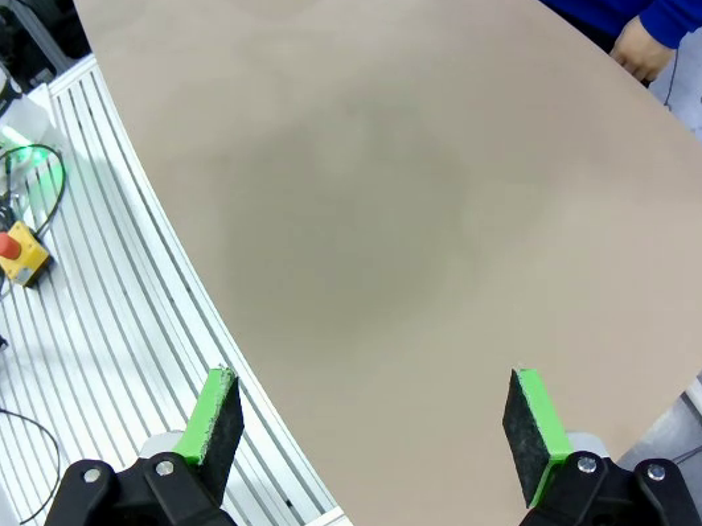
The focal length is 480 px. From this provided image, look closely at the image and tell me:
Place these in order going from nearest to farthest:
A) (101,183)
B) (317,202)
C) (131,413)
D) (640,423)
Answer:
(640,423) → (317,202) → (131,413) → (101,183)

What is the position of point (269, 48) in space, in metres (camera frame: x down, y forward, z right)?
(-0.298, 0.611, -0.115)

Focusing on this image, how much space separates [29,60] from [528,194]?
234.1 cm

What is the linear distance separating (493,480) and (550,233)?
258mm

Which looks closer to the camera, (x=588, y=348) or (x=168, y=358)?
(x=588, y=348)

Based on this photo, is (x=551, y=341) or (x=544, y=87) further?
(x=544, y=87)

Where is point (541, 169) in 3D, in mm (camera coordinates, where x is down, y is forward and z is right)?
(-104, 501, 214)

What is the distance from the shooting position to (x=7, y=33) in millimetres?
1804

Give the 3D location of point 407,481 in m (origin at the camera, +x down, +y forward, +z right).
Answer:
(0.200, 0.404, 0.051)

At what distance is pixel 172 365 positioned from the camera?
617 millimetres

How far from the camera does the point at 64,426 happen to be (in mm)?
599

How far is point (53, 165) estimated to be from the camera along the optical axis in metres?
0.780

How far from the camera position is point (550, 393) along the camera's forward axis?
16.47 inches

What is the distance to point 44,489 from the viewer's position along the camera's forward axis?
56.2cm

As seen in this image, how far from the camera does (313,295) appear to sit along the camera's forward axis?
0.477 m

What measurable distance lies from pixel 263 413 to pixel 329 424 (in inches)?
7.30

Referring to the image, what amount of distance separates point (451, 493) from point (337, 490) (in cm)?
10.4

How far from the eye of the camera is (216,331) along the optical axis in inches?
24.68

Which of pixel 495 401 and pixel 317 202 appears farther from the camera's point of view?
pixel 317 202

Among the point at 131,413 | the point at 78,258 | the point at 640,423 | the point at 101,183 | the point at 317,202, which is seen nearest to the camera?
the point at 640,423

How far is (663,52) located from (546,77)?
24.8cm

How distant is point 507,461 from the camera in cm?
40.0

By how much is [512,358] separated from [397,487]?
162 mm
